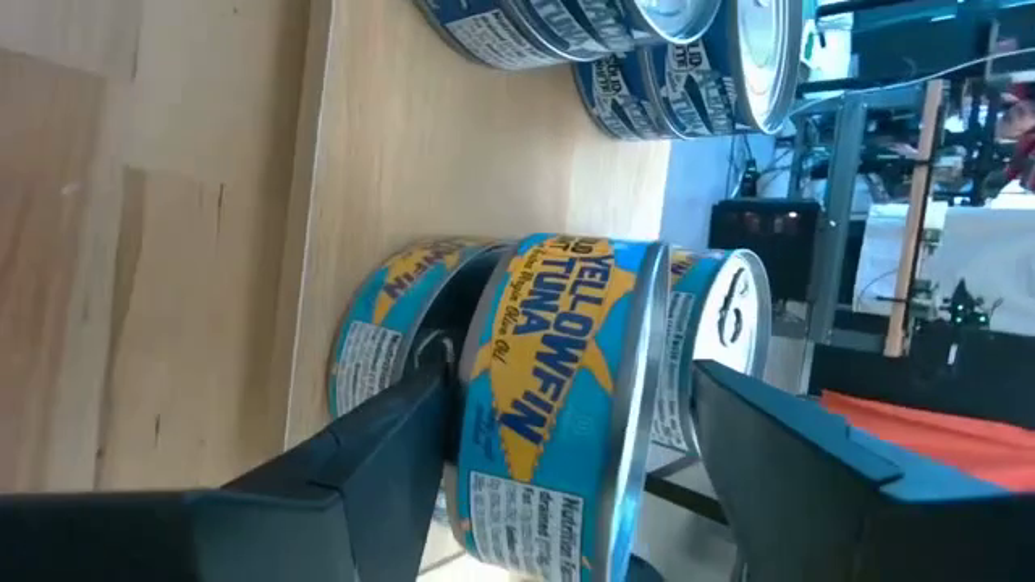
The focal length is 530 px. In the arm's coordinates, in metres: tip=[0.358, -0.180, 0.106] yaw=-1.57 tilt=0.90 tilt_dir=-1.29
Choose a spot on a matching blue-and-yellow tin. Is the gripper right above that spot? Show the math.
Matching blue-and-yellow tin: pixel (380, 330)
Where the gripper would land: (299, 314)
Offset right in the image ~ -0.011 m, after correcting for the viewing angle (in raw pixels, the point is right of the landing spot)
Offset up in the image ~ 0.006 m, after correcting for the viewing angle (in raw pixels, the point is below the landing spot)
Image right, in the arm's axes = (cos(yaw), sin(yaw)) = (cos(-1.57), sin(-1.57)) = (0.001, -1.000)
Image up, in the arm's axes = (-sin(yaw), cos(yaw)) = (1.000, 0.001)
Move = offset right * image right + offset up * image up = -0.011 * (0.001, -1.000) + 0.006 * (1.000, 0.001) = (0.006, 0.011) m
New position = tip + move = (0.358, -0.180) + (0.006, 0.011) = (0.364, -0.169) m
Distance to move = sqrt(0.006**2 + 0.011**2) = 0.013 m
Lined up (within 0.02 m)? 0.013 < 0.02, so yes
